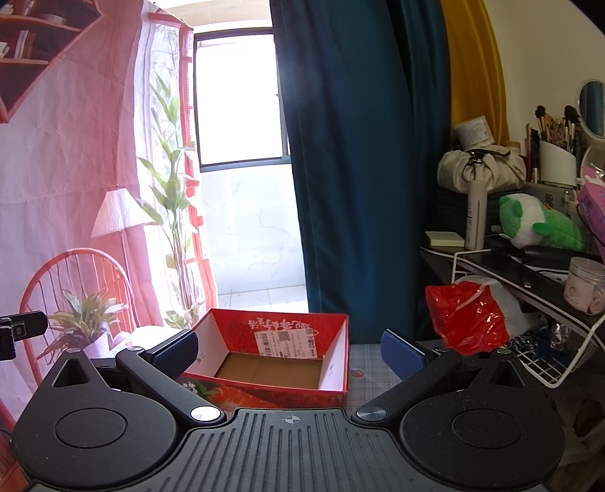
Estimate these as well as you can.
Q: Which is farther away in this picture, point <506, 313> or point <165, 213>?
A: My answer is point <165, 213>.
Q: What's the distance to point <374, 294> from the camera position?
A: The camera is 64.1 centimeters from point <374, 294>.
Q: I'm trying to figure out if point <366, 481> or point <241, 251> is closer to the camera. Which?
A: Pretty sure it's point <366, 481>.
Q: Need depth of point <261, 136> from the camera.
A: The camera is 210.4 centimeters from point <261, 136>.
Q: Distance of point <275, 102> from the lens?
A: Approximately 203.6 centimeters.
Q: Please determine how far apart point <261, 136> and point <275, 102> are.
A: They're about 31.9 centimeters apart.
